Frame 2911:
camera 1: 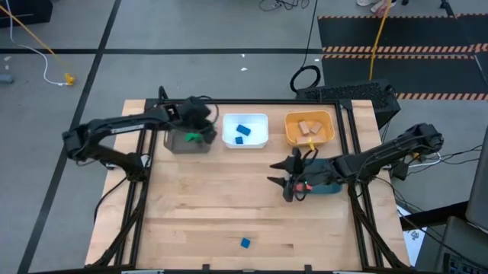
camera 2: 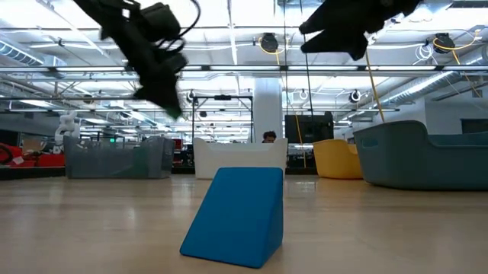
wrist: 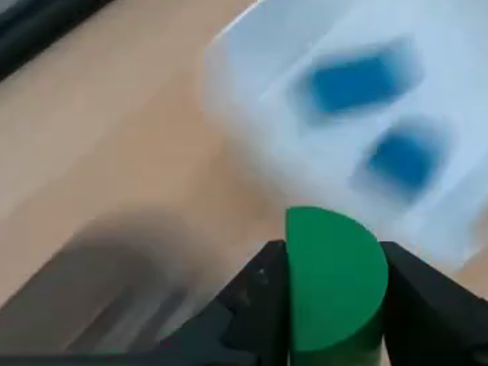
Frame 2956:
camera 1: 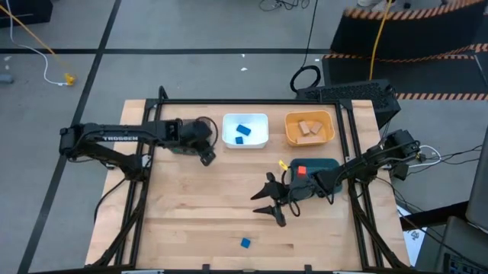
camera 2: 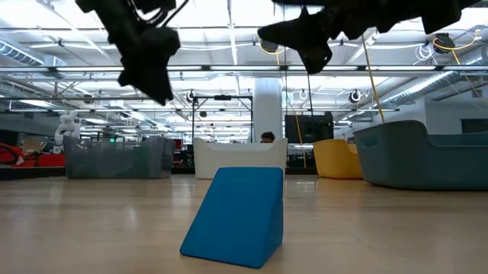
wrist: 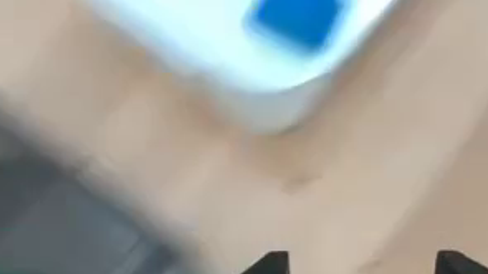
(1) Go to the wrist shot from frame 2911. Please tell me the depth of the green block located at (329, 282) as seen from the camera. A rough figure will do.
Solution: 9 centimetres
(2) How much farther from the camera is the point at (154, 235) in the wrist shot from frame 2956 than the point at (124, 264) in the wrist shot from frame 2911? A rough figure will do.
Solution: 9 centimetres
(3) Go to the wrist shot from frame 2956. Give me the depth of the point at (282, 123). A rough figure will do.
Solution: 26 centimetres
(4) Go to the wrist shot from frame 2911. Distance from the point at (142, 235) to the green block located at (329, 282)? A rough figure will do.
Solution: 17 centimetres
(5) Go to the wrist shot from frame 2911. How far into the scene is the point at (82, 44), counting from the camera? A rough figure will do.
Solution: 27 centimetres
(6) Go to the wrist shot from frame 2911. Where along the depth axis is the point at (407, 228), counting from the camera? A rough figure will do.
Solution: 24 centimetres
